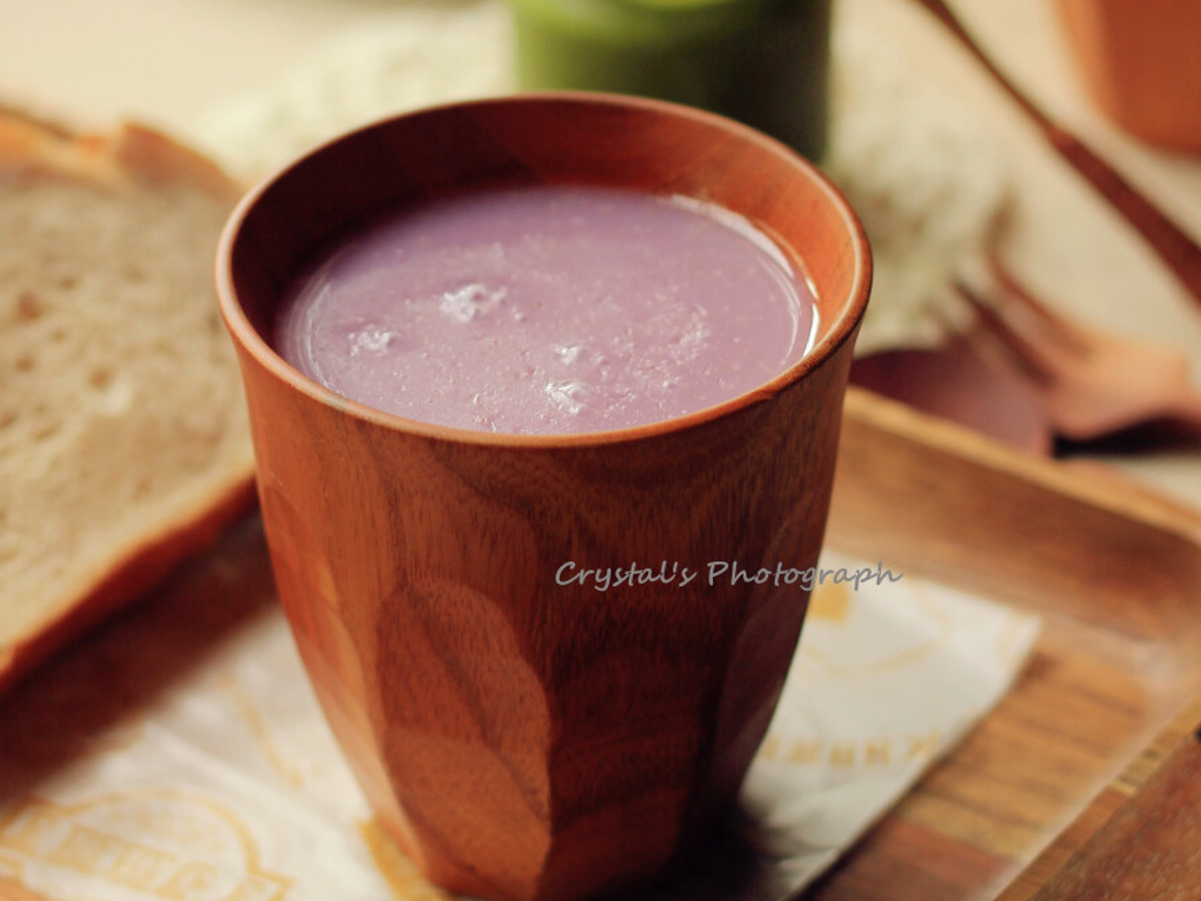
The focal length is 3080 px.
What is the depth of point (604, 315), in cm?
39.0
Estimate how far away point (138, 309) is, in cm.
46.8
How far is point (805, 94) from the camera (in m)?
0.520
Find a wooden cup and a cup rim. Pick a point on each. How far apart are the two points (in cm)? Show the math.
Wooden cup: pixel (502, 523), depth ≈ 36.8 cm
Cup rim: pixel (550, 440), depth ≈ 36.2 cm
Offset in the image plane ≈ 1.2 cm
Depth offset = 36.8 - 36.2 = 0.6 cm
Straight-line distance = √(offset in the image plane² + depth offset²) = √(1.2² + 0.6²) = 1.3 cm
